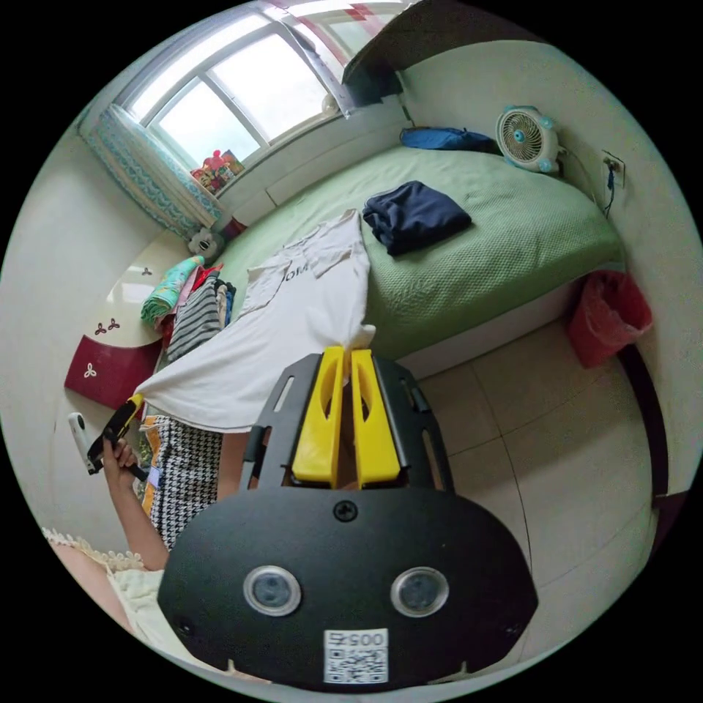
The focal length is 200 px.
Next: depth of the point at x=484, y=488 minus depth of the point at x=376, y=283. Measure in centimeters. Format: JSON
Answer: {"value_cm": 9.5}
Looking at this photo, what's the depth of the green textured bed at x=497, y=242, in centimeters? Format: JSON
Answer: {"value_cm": 33.7}
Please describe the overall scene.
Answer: A fisheye view shows a black gripper with yellow fingers in front of a pale shirt that is partly spread over a bed with a green cover. A dark folded garment and a fan are also on the bed, and a pile of clothing lies to the left, near a person's hand holding a yellow and black device. A bright window with a patterned curtain is at the upper left, and a red bin stands on the tiled floor to the right.
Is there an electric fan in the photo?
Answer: Yes, there is.
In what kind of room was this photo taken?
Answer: A bedroom.
